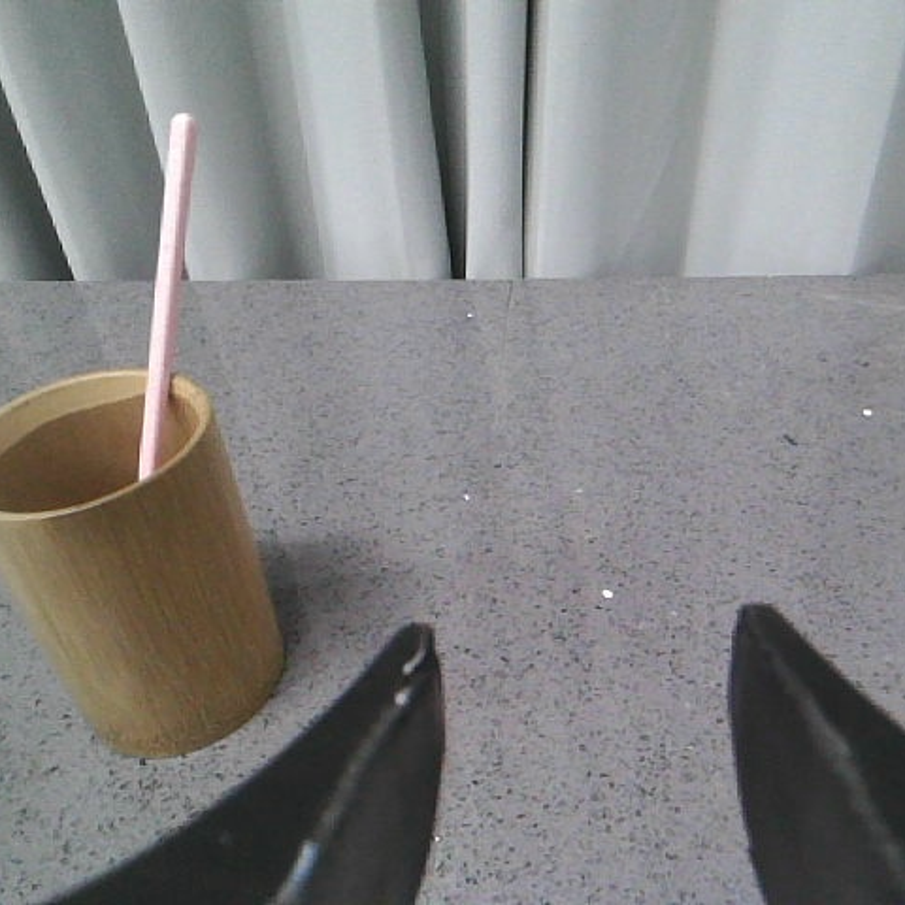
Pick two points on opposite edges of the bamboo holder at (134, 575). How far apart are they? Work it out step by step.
Actual size ≈ 14.5 cm
Edges: (67, 379), (182, 750)
Size in pixels = √((182 - 67)² + (750 - 379)²) = 388 px
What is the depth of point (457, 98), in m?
0.61
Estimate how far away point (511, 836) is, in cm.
33.5
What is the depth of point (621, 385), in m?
0.56
